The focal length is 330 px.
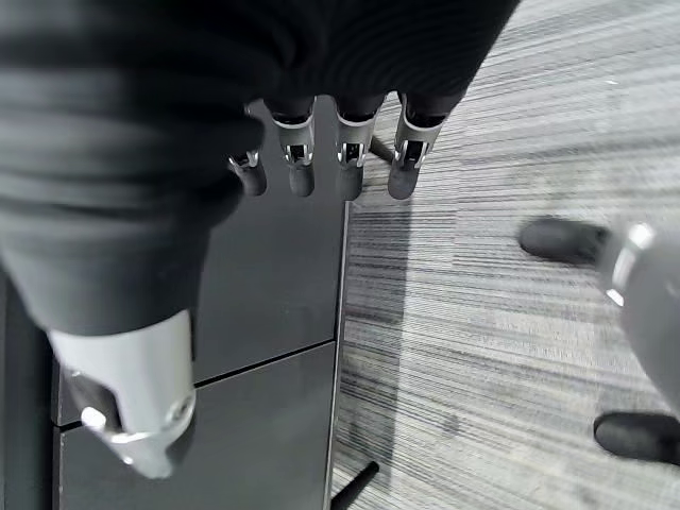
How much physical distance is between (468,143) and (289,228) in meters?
0.42

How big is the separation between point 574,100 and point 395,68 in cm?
61.1

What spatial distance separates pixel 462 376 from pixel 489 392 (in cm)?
4.7

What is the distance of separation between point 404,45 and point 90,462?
0.998ft

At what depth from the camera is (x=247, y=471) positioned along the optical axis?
35.7 cm

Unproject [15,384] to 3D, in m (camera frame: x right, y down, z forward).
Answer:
(-0.184, 0.067, 0.198)

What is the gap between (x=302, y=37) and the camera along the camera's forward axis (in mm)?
67

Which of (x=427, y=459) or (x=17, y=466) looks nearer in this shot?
(x=17, y=466)

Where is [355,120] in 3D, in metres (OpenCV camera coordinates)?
(0.012, -0.062, 0.138)

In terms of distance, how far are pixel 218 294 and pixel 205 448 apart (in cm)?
14.4

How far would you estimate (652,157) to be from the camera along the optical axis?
46.1 cm

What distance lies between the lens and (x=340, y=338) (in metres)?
0.48

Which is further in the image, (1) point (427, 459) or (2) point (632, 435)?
(1) point (427, 459)

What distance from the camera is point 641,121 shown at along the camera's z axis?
18.48 inches

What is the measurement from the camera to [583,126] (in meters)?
0.51

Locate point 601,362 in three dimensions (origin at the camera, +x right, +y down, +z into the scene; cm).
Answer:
(40.3, 13.3, 49.1)

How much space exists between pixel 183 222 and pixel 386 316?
0.66 meters

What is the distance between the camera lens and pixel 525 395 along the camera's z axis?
548 mm

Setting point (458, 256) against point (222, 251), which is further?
point (458, 256)

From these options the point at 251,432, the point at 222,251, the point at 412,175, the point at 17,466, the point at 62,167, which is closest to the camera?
the point at 62,167

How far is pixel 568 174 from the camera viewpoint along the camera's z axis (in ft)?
1.70

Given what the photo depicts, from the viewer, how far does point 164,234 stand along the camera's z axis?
63 mm

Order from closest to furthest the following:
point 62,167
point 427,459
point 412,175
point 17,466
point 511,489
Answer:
point 62,167 < point 412,175 < point 17,466 < point 511,489 < point 427,459
